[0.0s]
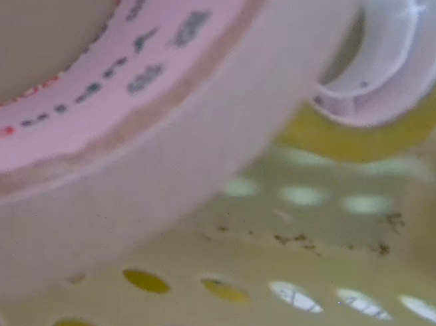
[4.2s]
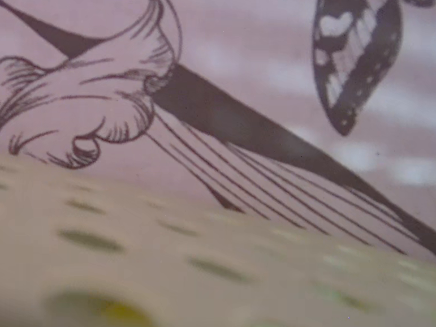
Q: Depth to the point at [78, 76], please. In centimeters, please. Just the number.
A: 8.5
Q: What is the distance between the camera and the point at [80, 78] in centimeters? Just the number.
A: 8.5
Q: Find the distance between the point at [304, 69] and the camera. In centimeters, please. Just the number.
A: 10.5
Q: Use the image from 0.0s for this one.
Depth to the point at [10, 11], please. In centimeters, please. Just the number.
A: 7.1
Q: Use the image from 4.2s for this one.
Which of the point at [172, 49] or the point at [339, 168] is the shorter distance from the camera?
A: point at [172, 49]
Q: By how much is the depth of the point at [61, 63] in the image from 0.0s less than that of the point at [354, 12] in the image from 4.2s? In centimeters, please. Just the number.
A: 3.0
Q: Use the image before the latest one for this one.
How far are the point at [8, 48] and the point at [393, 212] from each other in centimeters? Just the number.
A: 9.0
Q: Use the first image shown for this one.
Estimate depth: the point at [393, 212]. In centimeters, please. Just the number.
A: 11.9
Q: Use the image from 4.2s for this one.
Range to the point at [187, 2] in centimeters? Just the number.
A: 9.2
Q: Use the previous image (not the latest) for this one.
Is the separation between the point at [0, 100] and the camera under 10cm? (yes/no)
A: Yes
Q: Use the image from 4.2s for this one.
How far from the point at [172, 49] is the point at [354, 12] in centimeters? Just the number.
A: 4.7
